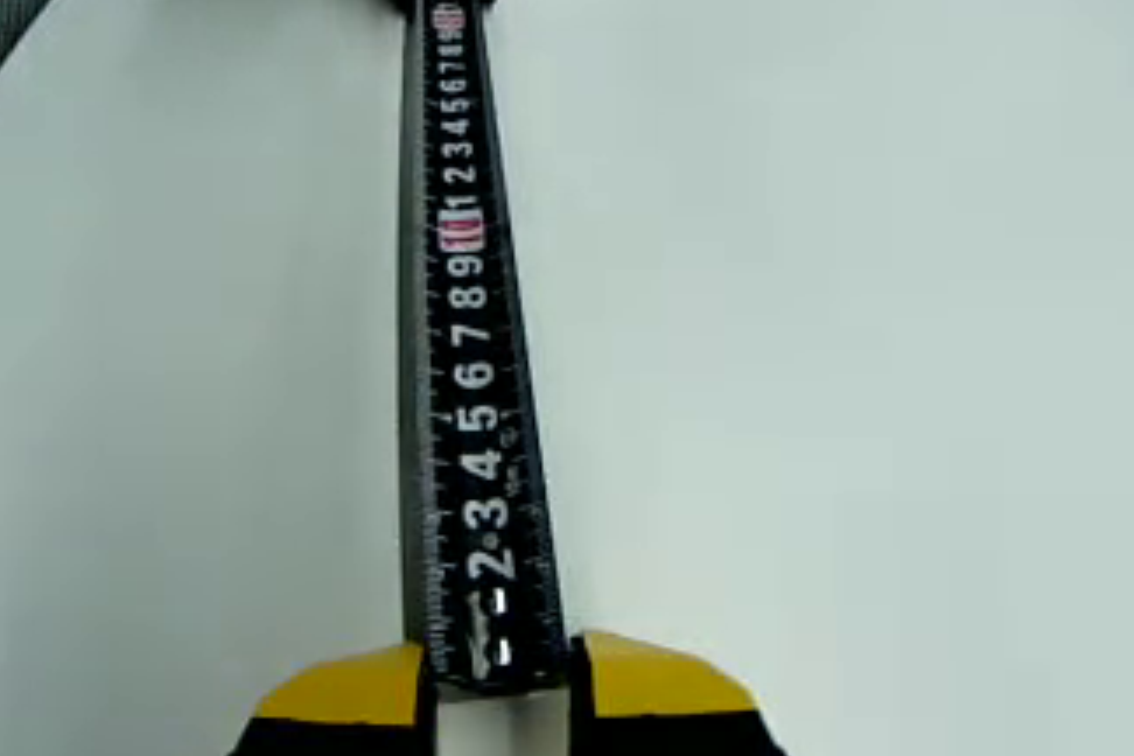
the tape measure measured width: 25 mm
